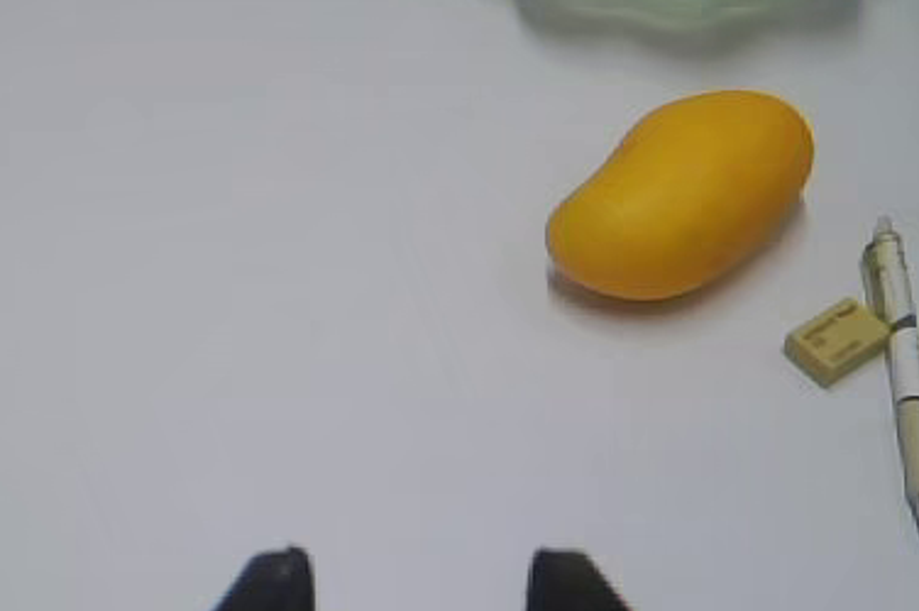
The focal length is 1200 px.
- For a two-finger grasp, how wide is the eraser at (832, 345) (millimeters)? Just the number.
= 22
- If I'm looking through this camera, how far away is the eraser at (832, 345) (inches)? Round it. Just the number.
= 17
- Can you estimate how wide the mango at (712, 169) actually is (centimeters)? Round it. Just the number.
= 6
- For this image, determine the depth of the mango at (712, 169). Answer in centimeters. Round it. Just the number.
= 44
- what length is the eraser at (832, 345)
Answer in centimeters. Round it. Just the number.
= 3
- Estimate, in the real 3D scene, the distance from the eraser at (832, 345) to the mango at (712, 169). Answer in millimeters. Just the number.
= 76
